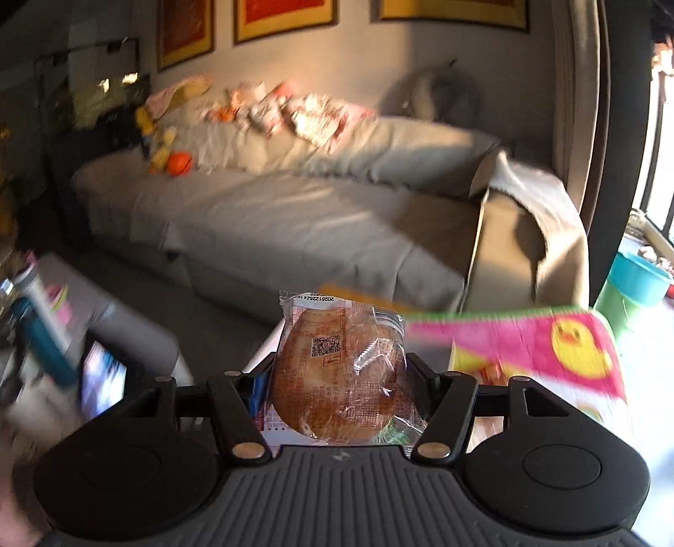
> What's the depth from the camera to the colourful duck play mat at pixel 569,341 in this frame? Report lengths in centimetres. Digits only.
40.8
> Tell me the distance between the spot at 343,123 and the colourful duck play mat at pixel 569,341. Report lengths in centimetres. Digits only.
120.3
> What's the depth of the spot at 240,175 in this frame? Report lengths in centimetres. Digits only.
147.4
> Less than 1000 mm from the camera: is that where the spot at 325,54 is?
No
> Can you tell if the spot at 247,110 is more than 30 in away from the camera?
Yes
